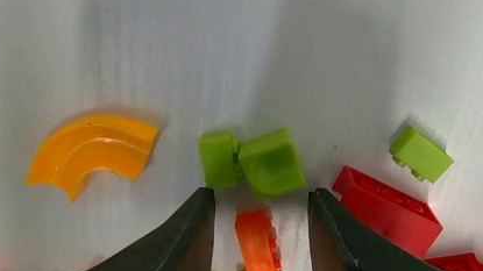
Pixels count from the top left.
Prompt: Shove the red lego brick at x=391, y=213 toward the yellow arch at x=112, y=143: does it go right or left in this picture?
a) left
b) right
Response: a

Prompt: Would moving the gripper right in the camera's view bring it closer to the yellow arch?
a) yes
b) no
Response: b

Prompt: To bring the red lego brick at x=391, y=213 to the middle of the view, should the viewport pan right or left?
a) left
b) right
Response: b

